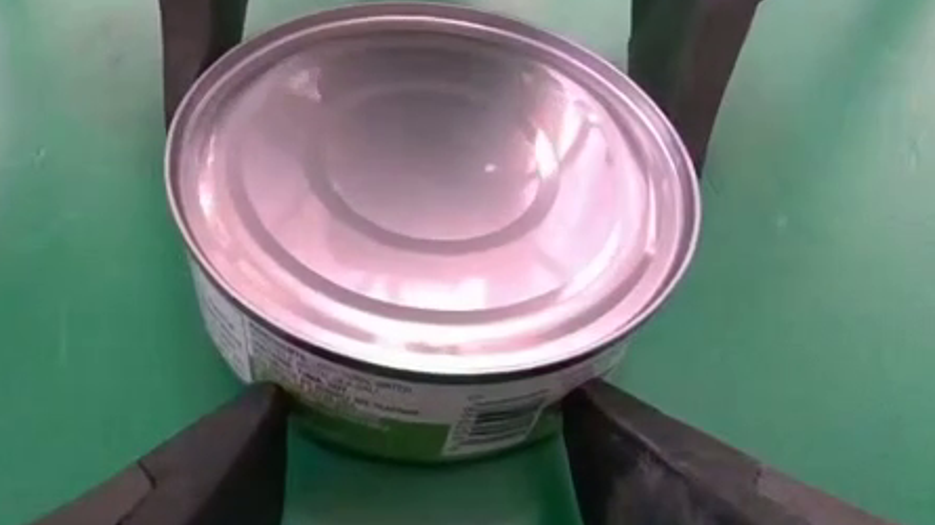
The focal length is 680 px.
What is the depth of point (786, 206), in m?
0.16
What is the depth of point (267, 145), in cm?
10.9
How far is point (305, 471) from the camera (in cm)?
11.7
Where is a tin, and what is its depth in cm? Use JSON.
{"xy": [435, 190], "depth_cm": 10.8}
